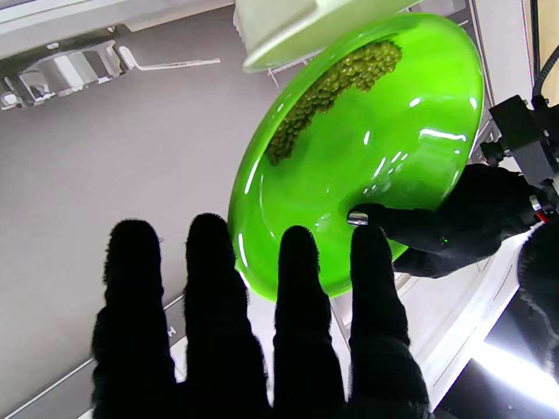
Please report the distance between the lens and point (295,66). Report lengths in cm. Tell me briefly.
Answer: The z-distance from the camera to point (295,66) is 51.0 cm.
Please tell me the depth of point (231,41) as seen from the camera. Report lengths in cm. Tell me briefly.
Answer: The depth of point (231,41) is 46.4 cm.
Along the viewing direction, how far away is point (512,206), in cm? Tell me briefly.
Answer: In camera coordinates, point (512,206) has a depth of 20.8 cm.
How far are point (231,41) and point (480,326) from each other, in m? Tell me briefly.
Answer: From point (231,41) to point (480,326) it is 1.032 m.
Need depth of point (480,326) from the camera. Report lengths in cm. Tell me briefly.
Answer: From the viewpoint of this photo, point (480,326) is 95.6 cm away.
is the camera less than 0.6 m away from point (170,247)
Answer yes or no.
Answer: yes
